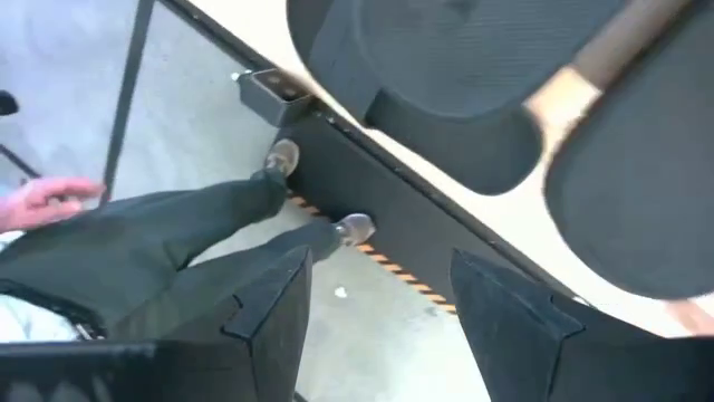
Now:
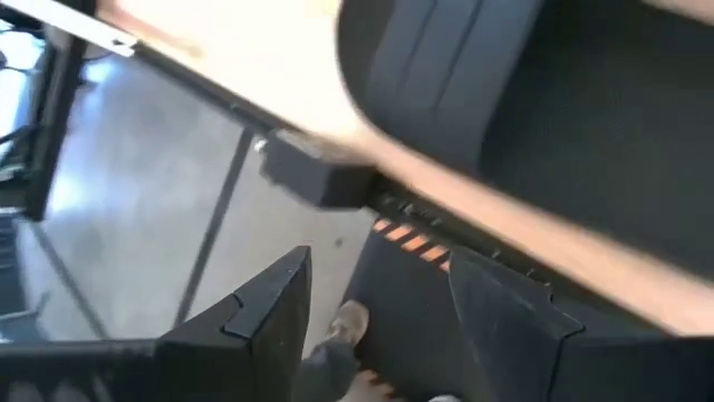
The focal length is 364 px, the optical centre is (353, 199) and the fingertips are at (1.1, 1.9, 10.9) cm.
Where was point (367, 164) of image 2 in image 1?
[308, 96]
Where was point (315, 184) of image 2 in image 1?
[275, 115]
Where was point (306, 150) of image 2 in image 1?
[273, 94]
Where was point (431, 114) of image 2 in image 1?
[344, 91]
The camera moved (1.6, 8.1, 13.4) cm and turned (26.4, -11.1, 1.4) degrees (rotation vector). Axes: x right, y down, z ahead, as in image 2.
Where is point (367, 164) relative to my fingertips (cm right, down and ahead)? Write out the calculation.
In image 1: (308, 96)
Lens distortion: small
Corrected for the turn = (308, 96) rotated by (-26.4, 11.1, -1.4) degrees = (380, 268)
Parallax in y = 268 - 164 = 104 px
Pixels from centre = 268 - 199 = 69 px
Depth = (focal length * move down - pixels from centre * move ahead) / parallax = (364 * 8.1 - 69 * 13.4) / 104 = (2948.4 - 924.6) / 104 = 2023.8 / 104 = 19.5 cm
Right of the camera = (x - centre x) * depth / focal length = (367 - 353) * 19.5 / 364 = 0.8 cm
Down from the camera = (y - centre y) * depth / focal length = (164 - 199) * 19.5 / 364 = -1.9 cm
From the fingertips = (right, down, depth) - fingertips = (0.8, -1.9, 19.5) - (1.1, 1.9, 10.9) = (-0.3, -3.8, 8.6) cm
Between the fingers? no
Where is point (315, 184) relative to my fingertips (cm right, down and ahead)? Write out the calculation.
In image 1: (275, 115)
Lens distortion: small
Corrected for the turn = (275, 115) rotated by (-26.4, 11.1, -1.4) degrees = (348, 287)
Parallax in y = 287 - 184 = 103 px
Pixels from centre = 287 - 199 = 88 px
Depth = (focal length * move down - pixels from centre * move ahead) / parallax = (364 * 8.1 - 88 * 13.4) / 103 = (2948.4 - 1179.2) / 103 = 1769.2 / 103 = 17.2 cm
Right of the camera = (x - centre x) * depth / focal length = (315 - 353) * 17.2 / 364 = -1.8 cm
Down from the camera = (y - centre y) * depth / focal length = (184 - 199) * 17.2 / 364 = -0.7 cm
From the fingertips = (right, down, depth) - fingertips = (-1.8, -0.7, 17.2) - (1.1, 1.9, 10.9) = (-2.9, -2.6, 6.3) cm
Between the fingers? no
